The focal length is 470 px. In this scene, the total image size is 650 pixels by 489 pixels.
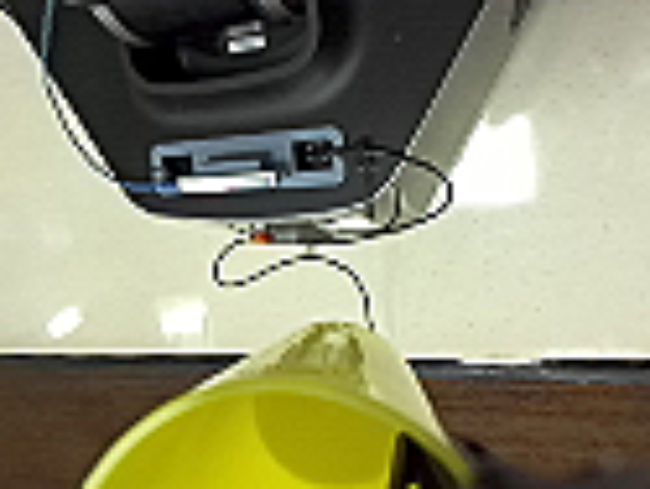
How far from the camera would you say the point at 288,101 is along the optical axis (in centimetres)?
43.8

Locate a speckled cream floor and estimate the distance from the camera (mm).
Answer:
[631,221], 650 mm

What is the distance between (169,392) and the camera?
109.1cm

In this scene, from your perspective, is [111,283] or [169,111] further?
[111,283]

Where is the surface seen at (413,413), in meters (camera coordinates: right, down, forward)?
(0.024, 0.046, 0.127)

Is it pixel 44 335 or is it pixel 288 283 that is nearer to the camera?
pixel 288 283

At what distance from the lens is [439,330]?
815mm

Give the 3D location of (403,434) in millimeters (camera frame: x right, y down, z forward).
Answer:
(22, 54, 131)

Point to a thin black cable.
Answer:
[314, 257]

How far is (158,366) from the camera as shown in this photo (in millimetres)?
1085

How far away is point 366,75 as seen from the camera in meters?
0.408

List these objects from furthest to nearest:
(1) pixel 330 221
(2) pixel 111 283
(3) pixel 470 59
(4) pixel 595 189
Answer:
(2) pixel 111 283, (4) pixel 595 189, (1) pixel 330 221, (3) pixel 470 59

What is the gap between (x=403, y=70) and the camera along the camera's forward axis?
1.297 ft

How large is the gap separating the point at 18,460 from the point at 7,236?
27.27 inches

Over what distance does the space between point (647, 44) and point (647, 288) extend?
34.8 cm

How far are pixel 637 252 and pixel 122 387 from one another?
3.613 ft

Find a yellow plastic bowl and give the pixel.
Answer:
[278, 423]

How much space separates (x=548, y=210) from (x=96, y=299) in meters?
0.972

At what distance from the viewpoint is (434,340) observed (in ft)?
2.705

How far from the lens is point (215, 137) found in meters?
0.482
